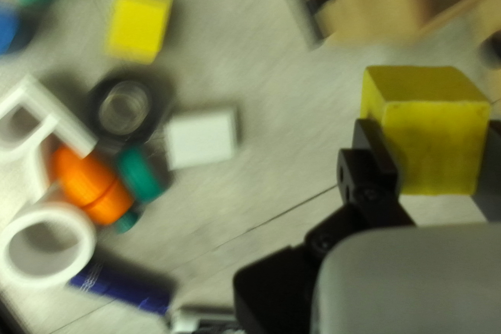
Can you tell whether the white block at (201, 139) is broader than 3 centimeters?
Yes.
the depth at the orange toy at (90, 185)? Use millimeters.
Around 305 millimeters.
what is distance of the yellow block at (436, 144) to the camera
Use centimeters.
Around 14.7 centimeters.
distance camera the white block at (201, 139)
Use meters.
Around 0.328 meters.
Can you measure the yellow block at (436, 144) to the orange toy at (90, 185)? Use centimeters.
Around 25.4 centimeters.
